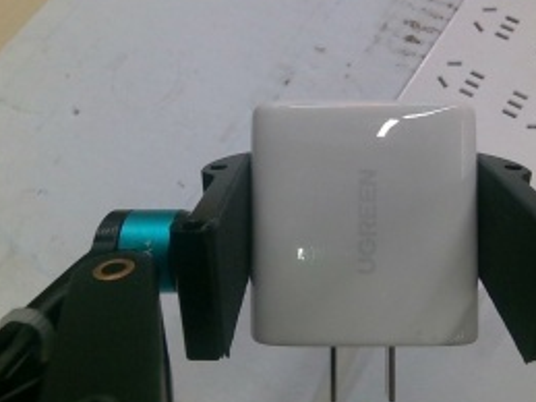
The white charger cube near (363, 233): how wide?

approx. 4.6 cm

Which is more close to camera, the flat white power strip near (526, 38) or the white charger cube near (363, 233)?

the white charger cube

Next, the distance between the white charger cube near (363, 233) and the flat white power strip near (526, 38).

approx. 21.2 cm

